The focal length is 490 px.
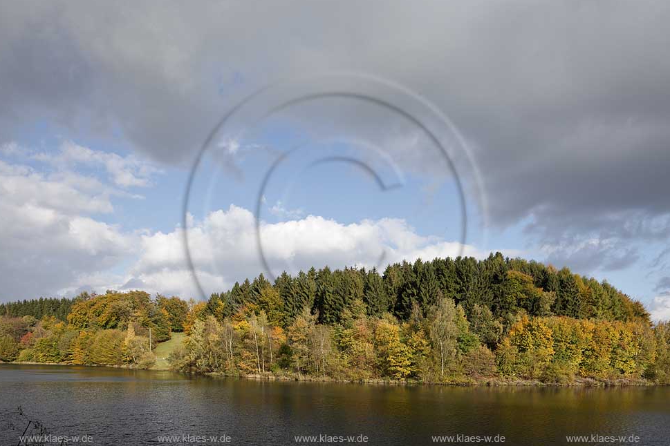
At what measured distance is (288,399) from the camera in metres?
75.1

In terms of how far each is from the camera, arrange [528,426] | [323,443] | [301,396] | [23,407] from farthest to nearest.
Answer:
[301,396] > [23,407] > [528,426] > [323,443]

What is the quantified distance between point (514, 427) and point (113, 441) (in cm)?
4205

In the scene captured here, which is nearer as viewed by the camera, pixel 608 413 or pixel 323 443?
pixel 323 443

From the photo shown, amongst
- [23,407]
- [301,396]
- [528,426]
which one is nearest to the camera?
[528,426]

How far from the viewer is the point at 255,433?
168ft

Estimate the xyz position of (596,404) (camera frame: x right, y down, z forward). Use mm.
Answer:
(39373, 27450, 74221)

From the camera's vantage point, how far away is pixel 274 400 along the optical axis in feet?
242

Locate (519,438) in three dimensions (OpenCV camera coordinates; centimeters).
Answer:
(1887, 2209, 5037)

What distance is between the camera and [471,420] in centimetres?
5818

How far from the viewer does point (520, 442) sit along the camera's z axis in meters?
48.4

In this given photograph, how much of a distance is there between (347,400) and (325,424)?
1965 cm

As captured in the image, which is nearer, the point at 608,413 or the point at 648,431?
the point at 648,431

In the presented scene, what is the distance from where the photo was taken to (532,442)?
48.5 m

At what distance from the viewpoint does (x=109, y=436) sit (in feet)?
161

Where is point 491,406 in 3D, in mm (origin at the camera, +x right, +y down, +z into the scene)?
(21730, 25725, 68487)

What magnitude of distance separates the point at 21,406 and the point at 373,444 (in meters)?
50.7

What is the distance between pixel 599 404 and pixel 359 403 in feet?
120

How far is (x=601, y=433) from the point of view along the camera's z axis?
53.4m

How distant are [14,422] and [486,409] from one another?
5799 cm

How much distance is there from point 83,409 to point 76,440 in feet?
66.5

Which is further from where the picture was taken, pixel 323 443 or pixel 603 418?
pixel 603 418

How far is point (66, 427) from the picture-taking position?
175 ft
